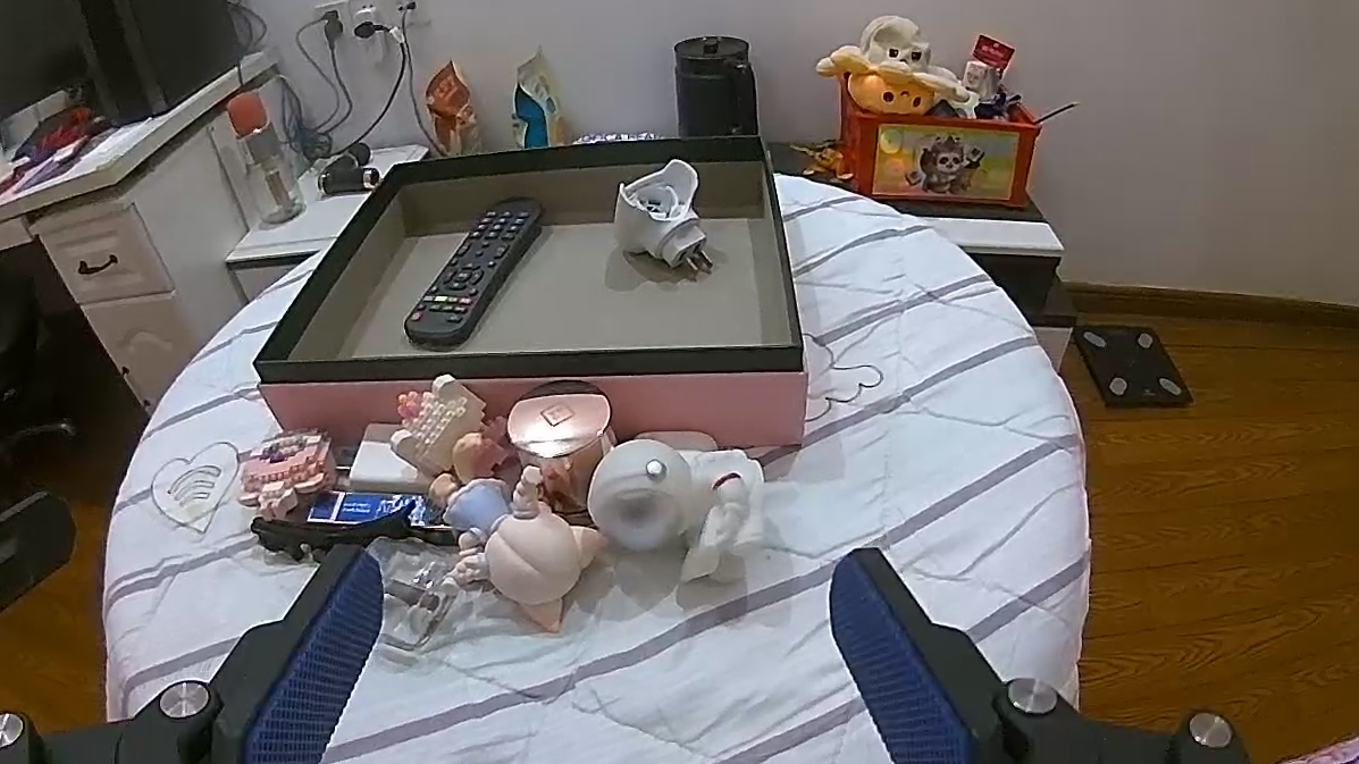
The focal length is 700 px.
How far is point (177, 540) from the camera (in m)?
0.325
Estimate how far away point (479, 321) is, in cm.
42.8
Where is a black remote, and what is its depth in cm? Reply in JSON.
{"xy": [475, 275], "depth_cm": 44.1}
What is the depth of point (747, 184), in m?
0.483
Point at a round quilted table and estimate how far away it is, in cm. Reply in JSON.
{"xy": [651, 689], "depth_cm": 24.5}
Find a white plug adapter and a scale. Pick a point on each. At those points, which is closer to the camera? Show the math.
White plug adapter: at (659, 220), depth ≈ 42.1 cm
Scale: at (1133, 366), depth ≈ 123.0 cm
Compare the depths: 42.1 < 123.0
Answer: white plug adapter
